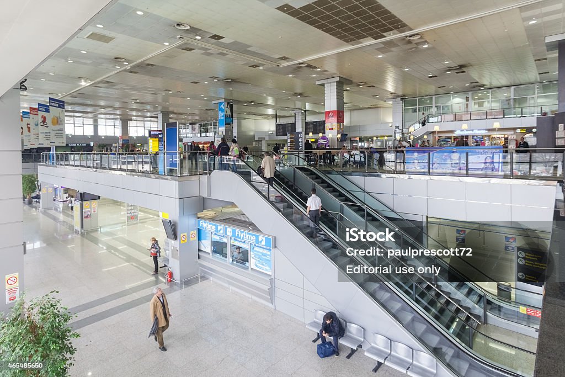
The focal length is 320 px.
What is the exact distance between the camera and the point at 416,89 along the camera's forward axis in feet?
69.6

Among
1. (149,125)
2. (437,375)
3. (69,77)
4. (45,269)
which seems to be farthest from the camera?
(149,125)

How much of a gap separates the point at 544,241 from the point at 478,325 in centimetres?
439

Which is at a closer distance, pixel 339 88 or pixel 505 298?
pixel 505 298

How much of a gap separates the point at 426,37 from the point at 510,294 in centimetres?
852

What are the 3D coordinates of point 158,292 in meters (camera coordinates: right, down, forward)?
(-2.79, 2.34, 7.25)

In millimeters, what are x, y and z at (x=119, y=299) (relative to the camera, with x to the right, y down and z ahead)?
(-4965, 3394, 9781)

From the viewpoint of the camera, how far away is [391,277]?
7195mm

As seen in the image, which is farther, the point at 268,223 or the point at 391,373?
the point at 268,223

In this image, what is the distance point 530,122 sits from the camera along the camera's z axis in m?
18.5

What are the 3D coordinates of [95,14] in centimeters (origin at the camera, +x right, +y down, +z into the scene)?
(-153, -142, 262)

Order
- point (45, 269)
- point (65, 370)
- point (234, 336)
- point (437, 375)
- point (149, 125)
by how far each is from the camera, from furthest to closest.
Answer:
point (149, 125), point (45, 269), point (234, 336), point (437, 375), point (65, 370)

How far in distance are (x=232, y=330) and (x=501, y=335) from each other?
21.2 ft

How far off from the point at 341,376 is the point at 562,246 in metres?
5.06

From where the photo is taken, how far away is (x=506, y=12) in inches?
356

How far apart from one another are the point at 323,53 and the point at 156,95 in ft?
47.1

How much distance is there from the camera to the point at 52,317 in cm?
411

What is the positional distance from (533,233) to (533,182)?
1692mm

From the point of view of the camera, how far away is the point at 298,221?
27.8ft

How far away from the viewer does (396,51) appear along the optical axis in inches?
500

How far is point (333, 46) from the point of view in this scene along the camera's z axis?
12055 millimetres

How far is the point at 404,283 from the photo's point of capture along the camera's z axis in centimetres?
700

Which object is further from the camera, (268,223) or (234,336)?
(268,223)
